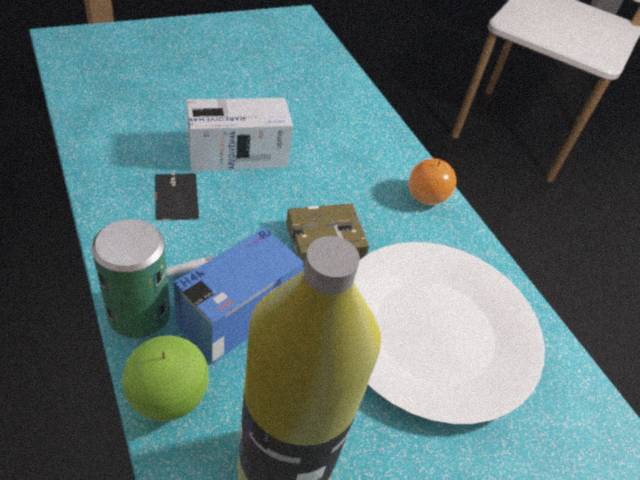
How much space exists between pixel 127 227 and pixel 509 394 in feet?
1.404

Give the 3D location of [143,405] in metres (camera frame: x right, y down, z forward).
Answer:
(-0.158, 0.149, 0.534)

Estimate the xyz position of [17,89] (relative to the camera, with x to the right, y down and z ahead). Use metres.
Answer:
(-1.072, -0.533, 2.108)

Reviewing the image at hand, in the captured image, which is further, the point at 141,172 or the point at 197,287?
the point at 141,172

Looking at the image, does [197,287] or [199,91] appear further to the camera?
[199,91]

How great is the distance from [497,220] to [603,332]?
0.481m

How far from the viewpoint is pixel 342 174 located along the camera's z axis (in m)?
0.851

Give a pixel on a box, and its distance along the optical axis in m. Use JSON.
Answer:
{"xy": [231, 292], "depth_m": 0.592}

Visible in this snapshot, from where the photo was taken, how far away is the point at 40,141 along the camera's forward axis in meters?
1.948

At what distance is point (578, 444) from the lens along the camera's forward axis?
61.9 centimetres

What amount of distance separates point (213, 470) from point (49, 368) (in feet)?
3.419

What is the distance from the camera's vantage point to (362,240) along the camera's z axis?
732mm

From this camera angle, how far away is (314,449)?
0.428 metres

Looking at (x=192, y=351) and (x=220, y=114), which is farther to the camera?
(x=220, y=114)

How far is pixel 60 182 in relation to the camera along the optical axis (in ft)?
6.033

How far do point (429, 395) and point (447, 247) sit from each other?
0.209 metres

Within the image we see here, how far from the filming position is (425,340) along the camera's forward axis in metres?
0.675

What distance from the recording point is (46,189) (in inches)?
71.34
